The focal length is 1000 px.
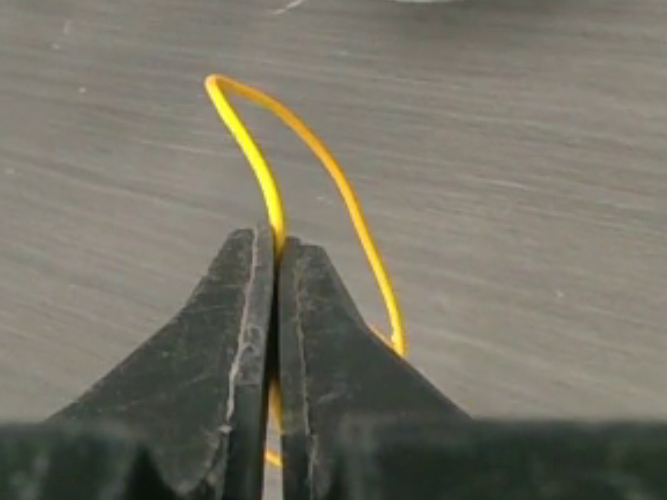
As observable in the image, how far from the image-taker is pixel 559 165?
500mm

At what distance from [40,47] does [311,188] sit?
0.277 meters

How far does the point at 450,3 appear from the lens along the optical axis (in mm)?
571

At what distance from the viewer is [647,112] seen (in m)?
0.492

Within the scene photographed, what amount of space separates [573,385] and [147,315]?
240 millimetres

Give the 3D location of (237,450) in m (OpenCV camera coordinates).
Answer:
(-0.007, 0.015, 0.076)

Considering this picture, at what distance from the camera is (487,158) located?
0.519 m

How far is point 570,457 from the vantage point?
0.115ft

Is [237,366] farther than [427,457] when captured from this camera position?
Yes

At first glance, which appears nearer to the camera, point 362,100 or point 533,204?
point 533,204

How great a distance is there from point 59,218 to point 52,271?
0.037 metres

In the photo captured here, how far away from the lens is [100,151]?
25.16 inches

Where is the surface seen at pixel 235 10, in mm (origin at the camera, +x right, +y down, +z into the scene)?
(-65, -157, 642)

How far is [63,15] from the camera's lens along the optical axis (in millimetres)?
716

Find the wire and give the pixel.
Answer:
(262, 177)

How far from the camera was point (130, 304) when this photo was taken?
0.577 metres

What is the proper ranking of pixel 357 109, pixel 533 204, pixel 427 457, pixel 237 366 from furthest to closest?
pixel 357 109 > pixel 533 204 > pixel 237 366 > pixel 427 457

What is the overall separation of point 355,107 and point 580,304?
0.582 feet
